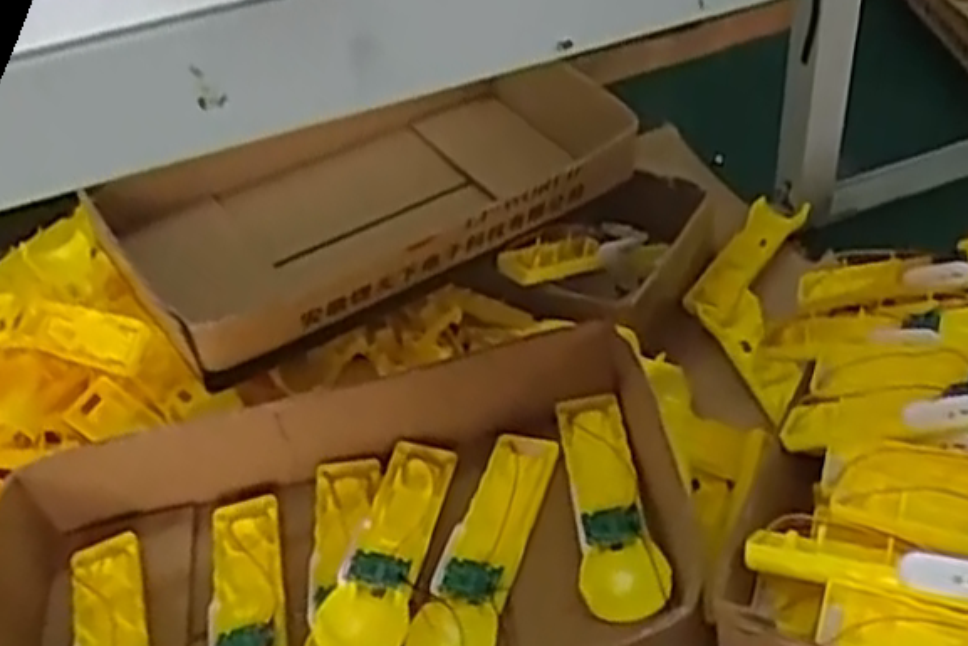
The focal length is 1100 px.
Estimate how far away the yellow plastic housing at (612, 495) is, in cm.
68.9
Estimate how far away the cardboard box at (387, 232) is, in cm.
88.9
